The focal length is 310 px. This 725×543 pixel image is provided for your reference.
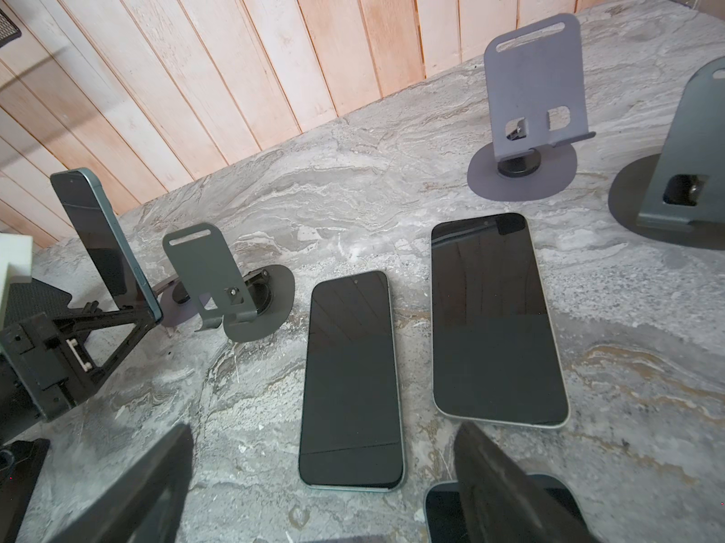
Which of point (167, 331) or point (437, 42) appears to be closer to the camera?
point (167, 331)

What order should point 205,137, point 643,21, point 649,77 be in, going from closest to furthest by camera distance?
point 649,77 → point 643,21 → point 205,137

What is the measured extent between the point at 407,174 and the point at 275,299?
0.622ft

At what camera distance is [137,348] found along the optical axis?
317 millimetres

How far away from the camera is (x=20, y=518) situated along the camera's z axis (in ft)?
0.786

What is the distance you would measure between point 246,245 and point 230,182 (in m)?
0.158

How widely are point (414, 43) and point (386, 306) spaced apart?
371 mm

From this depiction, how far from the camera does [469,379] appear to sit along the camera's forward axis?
8.02 inches

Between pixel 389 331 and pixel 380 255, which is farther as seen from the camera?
pixel 380 255

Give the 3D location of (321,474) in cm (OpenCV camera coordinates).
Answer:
(-2.8, 12.2, 19.5)

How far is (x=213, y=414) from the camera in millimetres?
246

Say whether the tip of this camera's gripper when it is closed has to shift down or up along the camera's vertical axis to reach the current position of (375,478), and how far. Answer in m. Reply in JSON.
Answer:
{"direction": "down", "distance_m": 0.067}

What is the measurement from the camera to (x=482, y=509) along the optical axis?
0.085 m

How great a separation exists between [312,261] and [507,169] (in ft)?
0.652

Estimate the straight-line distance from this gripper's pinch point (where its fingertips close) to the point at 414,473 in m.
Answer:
0.122

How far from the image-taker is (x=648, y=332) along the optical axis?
0.199 metres

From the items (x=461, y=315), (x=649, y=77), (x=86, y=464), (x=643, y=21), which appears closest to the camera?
(x=461, y=315)

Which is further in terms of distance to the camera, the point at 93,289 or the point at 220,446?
the point at 93,289

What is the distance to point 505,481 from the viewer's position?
0.075 metres

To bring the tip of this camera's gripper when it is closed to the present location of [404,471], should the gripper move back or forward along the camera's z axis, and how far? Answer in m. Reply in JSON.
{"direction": "forward", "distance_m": 0.092}

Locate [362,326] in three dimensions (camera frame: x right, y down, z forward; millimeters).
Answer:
(-2, 41, 243)

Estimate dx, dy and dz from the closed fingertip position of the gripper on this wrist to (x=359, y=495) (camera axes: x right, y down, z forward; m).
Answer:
(0.011, 0.079, 0.095)

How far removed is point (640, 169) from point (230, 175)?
481 mm

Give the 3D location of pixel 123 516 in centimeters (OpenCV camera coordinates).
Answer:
(-4.9, 4.8, 5.8)

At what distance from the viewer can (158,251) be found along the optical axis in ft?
1.366

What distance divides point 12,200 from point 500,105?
848 millimetres

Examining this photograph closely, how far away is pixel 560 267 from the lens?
23.4 centimetres
